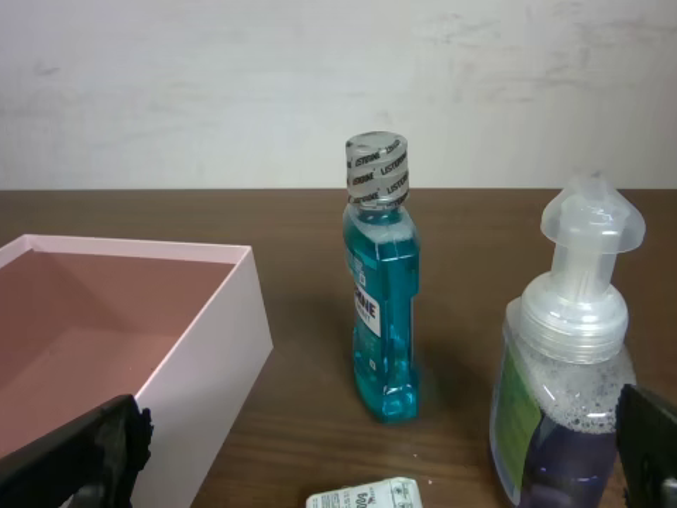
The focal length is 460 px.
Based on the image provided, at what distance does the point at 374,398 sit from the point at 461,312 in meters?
0.134

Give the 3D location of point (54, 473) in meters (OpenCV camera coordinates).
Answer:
(-0.043, 0.034, 0.072)

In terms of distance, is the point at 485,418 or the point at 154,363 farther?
the point at 154,363

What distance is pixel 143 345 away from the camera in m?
0.379

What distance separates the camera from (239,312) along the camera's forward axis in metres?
0.307

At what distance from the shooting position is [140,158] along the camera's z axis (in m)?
0.678

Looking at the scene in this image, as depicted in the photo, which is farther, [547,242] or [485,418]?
[547,242]

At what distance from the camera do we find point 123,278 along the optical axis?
0.363 meters

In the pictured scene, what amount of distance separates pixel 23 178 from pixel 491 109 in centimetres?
70.8

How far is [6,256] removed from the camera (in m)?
0.349

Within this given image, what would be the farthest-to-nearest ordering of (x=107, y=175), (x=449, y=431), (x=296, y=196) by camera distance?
(x=107, y=175) > (x=296, y=196) > (x=449, y=431)

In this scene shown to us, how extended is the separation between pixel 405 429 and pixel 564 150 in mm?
436

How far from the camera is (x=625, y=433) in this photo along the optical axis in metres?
0.088

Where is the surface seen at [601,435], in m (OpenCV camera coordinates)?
(0.099, 0.068, 0.167)

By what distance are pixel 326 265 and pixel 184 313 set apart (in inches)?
5.94

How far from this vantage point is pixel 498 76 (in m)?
0.528

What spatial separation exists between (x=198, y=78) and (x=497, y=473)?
0.561 meters

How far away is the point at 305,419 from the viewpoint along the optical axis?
0.991 ft

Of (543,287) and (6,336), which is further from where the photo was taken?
(6,336)

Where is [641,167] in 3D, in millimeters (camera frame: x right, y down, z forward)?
(380, -109, 552)

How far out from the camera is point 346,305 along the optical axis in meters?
0.406

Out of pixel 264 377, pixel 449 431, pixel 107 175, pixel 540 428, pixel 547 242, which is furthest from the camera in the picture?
pixel 107 175

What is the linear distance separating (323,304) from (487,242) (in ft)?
0.639
